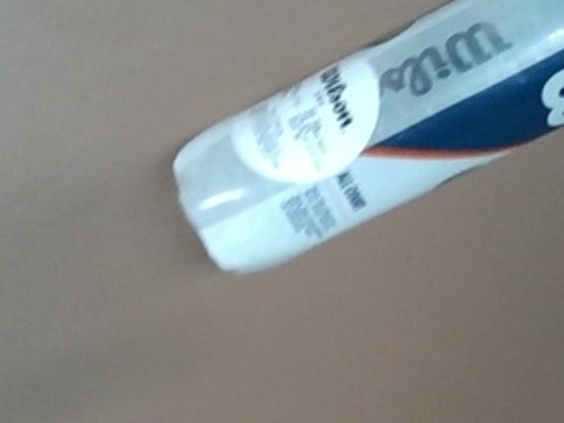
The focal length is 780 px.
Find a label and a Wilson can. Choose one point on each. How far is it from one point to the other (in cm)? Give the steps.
Label: pixel (303, 135), depth ≈ 34.3 cm
Wilson can: pixel (538, 49), depth ≈ 31.9 cm
Offset in the image plane ≈ 10.1 cm
Depth offset = 34.3 - 31.9 = 2.4 cm
Distance = √(offset in the image plane² + depth offset²) = √(10.1² + 2.4²) = 10.4 cm
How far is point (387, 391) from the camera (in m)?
0.46
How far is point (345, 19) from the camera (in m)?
0.39
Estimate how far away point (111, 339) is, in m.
0.46
